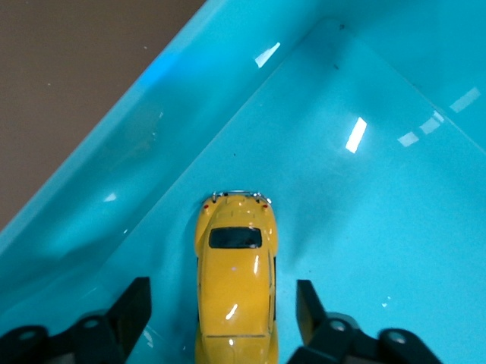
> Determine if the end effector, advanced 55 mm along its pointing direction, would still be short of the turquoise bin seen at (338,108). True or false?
false
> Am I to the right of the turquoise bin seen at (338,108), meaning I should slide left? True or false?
false
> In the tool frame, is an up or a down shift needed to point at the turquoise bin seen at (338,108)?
up
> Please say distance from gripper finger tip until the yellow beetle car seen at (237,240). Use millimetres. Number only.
34
